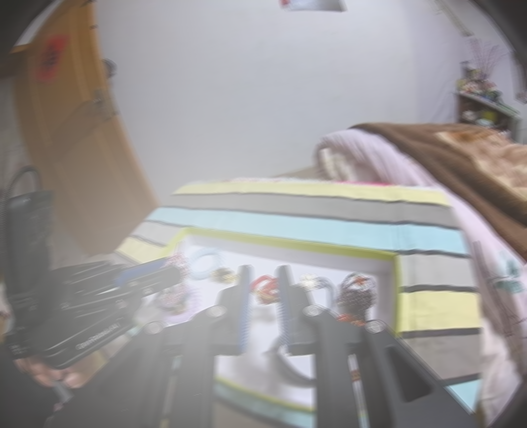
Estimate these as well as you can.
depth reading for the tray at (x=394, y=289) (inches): 5.9
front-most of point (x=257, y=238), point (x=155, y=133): point (x=257, y=238)
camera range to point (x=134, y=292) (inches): 4.8
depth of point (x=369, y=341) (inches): 2.3
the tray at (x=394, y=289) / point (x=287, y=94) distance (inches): 47.4
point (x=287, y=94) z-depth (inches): 40.7
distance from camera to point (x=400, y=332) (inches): 5.3
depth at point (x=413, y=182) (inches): 13.4
